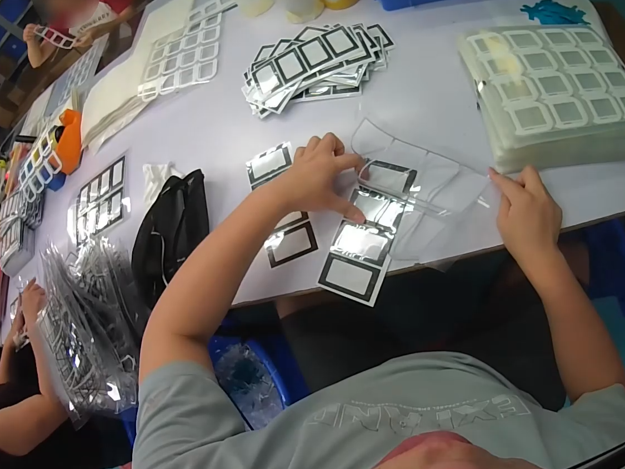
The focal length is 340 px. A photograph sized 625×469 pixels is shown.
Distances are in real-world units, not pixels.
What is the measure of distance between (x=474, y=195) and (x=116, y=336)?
628mm

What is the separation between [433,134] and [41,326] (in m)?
0.90

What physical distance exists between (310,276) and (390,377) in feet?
0.61

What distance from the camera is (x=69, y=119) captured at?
85.9 cm

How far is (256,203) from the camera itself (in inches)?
17.34

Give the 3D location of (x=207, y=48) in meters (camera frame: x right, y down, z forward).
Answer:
(-0.279, -0.485, 0.768)

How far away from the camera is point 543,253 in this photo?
0.36 metres

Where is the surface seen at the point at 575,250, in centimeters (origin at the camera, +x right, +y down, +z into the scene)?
(53.6, 2.6, 54.8)

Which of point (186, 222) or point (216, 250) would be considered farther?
point (186, 222)

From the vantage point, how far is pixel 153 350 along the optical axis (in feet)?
1.25

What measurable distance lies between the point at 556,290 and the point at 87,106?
128.4 cm

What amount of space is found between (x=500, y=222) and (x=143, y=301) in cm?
58.9

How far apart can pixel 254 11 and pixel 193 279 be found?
746 millimetres

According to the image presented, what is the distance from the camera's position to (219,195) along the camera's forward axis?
606mm

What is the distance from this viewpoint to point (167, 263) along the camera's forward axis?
56.9cm

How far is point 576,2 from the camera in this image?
0.47 metres

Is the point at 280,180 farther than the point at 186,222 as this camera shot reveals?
No

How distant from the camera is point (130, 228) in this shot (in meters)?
0.66

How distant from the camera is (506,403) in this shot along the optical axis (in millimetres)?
303

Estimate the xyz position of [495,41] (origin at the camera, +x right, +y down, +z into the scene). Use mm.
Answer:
(296, -327, 440)

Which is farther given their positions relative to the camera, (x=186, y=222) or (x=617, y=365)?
(x=186, y=222)
